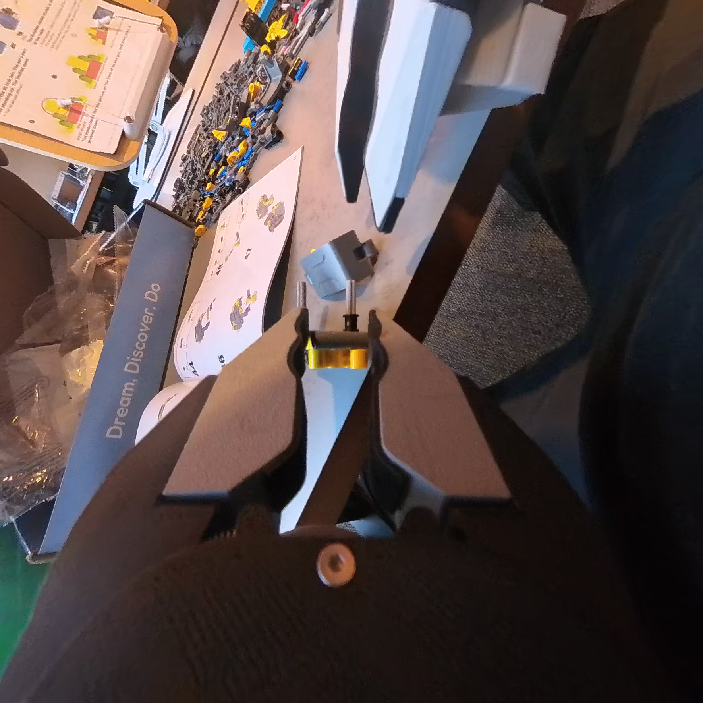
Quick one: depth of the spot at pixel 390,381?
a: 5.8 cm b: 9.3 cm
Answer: b: 9.3 cm
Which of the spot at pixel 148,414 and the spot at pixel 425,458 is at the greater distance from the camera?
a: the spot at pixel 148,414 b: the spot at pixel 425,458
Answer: a: the spot at pixel 148,414
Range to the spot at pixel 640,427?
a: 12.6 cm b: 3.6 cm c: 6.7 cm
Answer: a: 12.6 cm
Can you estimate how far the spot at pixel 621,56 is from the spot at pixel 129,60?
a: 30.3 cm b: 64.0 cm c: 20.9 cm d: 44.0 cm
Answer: b: 64.0 cm
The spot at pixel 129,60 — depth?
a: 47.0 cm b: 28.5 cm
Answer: a: 47.0 cm
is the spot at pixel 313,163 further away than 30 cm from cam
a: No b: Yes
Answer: a: No
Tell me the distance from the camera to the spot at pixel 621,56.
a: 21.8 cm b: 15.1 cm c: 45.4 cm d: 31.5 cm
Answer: a: 21.8 cm
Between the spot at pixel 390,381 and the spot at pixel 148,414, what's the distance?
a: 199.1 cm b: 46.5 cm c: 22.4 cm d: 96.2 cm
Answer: c: 22.4 cm
